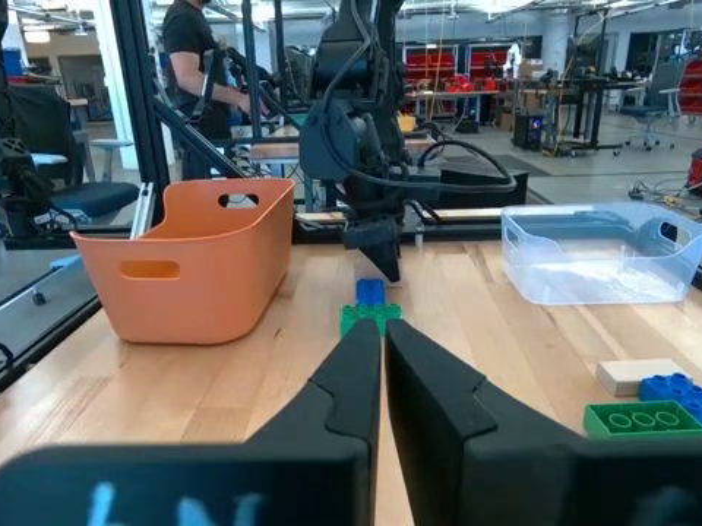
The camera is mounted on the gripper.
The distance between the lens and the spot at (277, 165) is 2.02 meters.
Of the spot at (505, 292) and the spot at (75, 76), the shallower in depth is the spot at (505, 292).
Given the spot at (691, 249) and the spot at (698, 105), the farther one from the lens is the spot at (698, 105).
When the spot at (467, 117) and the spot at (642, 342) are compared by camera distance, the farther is the spot at (467, 117).
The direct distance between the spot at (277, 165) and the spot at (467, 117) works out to 3.93 meters.
